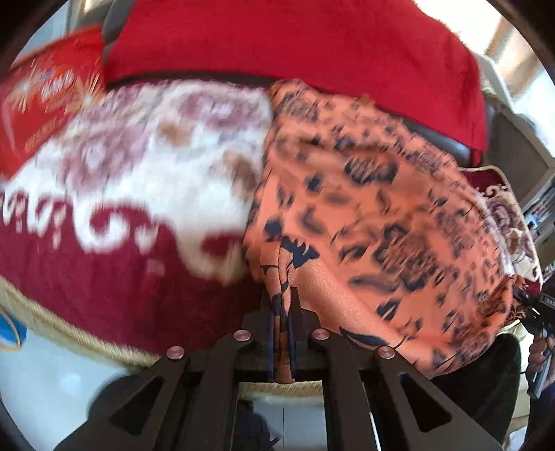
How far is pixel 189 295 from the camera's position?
13.8 cm

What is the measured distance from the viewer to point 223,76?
0.375 metres

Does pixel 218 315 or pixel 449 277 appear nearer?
pixel 218 315

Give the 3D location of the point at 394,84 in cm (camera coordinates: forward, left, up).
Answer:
(39.8, -32.1, 41.4)

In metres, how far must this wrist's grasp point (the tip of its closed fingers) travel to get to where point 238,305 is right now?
0.033

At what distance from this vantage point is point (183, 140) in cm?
20.7

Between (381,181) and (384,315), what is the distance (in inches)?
6.03

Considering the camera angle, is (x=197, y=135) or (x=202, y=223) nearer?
(x=202, y=223)

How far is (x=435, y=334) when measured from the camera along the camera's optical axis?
0.143 m

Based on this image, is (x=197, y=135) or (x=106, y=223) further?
(x=197, y=135)

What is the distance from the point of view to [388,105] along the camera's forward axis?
0.426 m

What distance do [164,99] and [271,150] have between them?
0.728ft

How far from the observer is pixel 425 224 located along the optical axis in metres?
0.201

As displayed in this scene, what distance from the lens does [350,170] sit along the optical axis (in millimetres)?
226

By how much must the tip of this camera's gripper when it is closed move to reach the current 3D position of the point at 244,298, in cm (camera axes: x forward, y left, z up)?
(1.7, 2.3, -0.9)

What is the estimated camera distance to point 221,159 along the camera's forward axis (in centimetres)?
21.3

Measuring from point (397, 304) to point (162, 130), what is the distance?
0.312 metres

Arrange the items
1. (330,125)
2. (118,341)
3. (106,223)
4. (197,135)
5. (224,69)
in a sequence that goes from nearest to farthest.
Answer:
(118,341) → (106,223) → (197,135) → (330,125) → (224,69)

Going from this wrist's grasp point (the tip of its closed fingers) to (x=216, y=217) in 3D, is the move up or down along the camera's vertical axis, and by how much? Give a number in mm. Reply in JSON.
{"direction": "up", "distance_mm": 52}

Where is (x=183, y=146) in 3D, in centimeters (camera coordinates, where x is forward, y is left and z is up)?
(20.2, 10.2, 10.0)

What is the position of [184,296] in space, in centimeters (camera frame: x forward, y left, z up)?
(13.7, 6.5, -4.1)

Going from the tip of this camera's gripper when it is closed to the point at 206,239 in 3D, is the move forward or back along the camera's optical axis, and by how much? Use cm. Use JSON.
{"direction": "forward", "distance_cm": 3.3}

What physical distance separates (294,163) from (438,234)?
0.189 meters

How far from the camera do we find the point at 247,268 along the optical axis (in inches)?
6.31

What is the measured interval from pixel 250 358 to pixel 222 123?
0.276 meters

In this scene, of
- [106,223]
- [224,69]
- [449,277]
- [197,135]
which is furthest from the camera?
[224,69]

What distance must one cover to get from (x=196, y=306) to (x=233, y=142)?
192 mm
